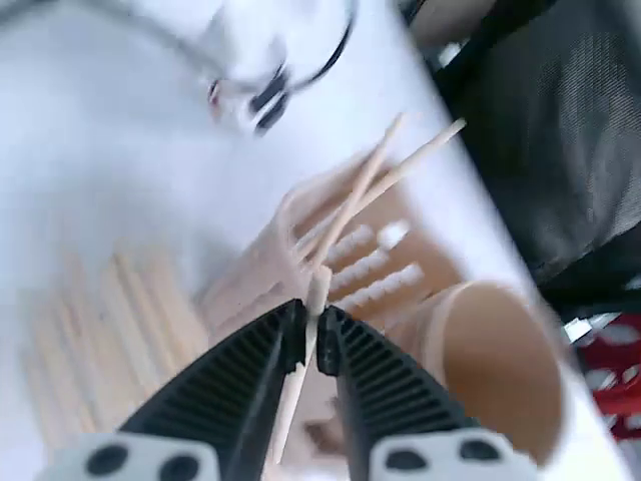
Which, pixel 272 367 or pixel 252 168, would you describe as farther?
pixel 252 168

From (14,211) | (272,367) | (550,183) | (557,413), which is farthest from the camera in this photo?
(550,183)

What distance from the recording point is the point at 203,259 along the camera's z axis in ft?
1.042

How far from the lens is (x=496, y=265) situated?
18.25 inches

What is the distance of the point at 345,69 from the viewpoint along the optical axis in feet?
1.445

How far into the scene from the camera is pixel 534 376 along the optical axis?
0.638 feet

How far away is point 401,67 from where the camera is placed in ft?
1.581

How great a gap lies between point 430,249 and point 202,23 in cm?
28.2

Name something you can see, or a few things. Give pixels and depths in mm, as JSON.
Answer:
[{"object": "basket", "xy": [375, 264], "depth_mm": 258}, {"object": "cup", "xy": [495, 351], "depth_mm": 205}]

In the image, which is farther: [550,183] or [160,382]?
[550,183]

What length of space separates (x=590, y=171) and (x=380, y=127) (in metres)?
0.313

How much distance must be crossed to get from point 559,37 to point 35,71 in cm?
57.2

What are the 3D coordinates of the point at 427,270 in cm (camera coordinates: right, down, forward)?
(5.0, 1.5, 23.6)

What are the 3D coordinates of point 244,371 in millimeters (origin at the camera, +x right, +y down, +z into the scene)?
(-19, 29, 100)

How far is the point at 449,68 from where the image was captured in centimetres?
74.0

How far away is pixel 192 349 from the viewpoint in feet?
0.959

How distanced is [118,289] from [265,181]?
0.447 feet

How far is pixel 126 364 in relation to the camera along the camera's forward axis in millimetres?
274
